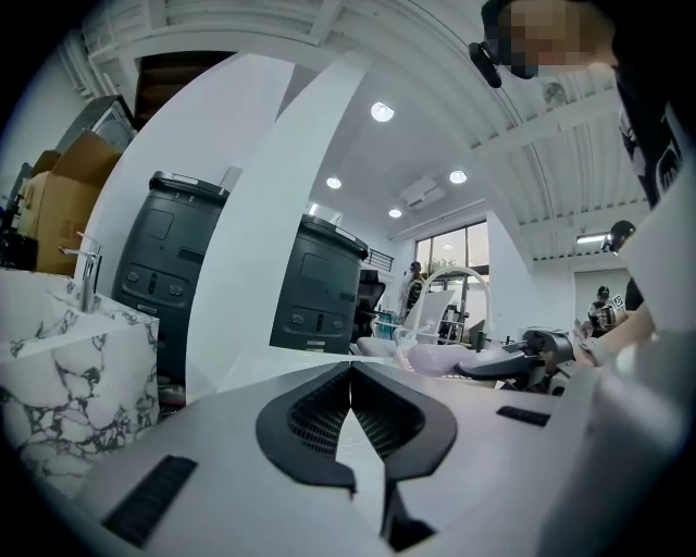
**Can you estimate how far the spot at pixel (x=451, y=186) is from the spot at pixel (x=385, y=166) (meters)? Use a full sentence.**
The distance from the spot at pixel (x=385, y=166) to the spot at pixel (x=451, y=186) is 2.24 meters.

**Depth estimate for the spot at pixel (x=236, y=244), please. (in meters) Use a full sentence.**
Relative to the camera, the spot at pixel (x=236, y=244) sits at a depth of 0.36 meters.

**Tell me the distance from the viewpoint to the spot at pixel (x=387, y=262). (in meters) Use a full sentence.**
From the lens, the spot at pixel (x=387, y=262) is about 7.23 meters away.

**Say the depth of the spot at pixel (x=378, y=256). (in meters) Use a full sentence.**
The z-distance from the camera to the spot at pixel (x=378, y=256) is 6.95 meters.

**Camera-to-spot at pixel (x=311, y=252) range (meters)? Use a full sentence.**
The distance between the lens and the spot at pixel (x=311, y=252) is 0.76 meters.

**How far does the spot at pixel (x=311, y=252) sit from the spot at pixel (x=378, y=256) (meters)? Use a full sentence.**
Taking depth into account, the spot at pixel (x=378, y=256) and the spot at pixel (x=311, y=252) are 6.44 meters apart.

